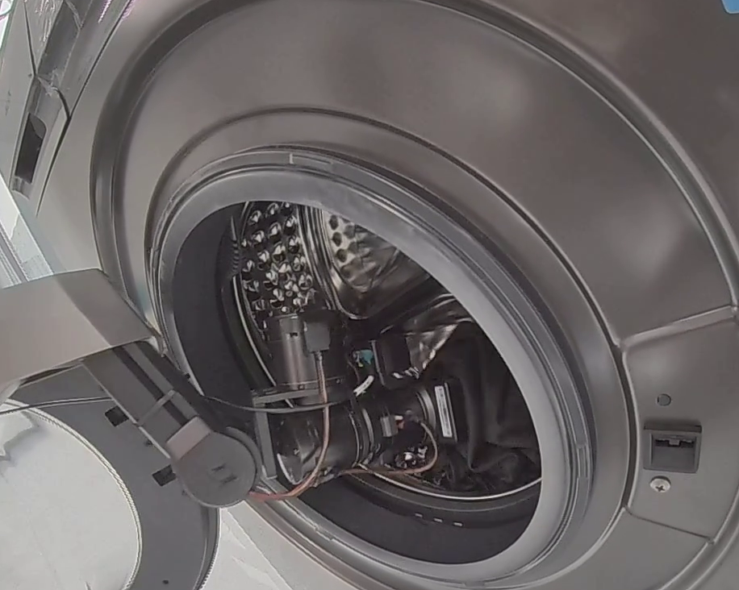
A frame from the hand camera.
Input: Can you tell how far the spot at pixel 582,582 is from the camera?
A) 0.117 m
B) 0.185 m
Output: B)
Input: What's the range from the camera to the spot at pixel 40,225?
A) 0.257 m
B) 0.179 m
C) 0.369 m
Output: C)
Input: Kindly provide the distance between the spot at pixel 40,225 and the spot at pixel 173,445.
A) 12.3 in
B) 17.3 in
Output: A)
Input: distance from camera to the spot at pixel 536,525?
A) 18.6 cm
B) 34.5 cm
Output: A)
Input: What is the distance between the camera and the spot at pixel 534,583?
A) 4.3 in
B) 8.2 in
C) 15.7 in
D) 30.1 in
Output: B)
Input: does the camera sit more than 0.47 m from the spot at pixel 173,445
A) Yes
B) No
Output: B)
